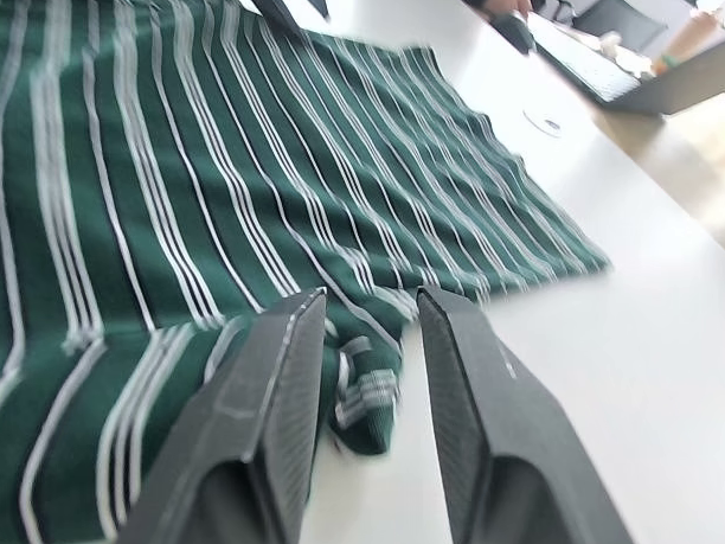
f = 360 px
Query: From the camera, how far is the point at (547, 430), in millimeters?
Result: Around 55 millimeters
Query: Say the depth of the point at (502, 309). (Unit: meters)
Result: Around 0.217 meters
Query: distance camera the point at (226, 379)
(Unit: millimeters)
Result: Around 61 millimeters
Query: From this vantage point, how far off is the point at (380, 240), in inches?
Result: Around 8.1 inches
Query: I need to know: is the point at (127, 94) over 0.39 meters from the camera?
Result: No
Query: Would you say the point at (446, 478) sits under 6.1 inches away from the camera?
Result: Yes
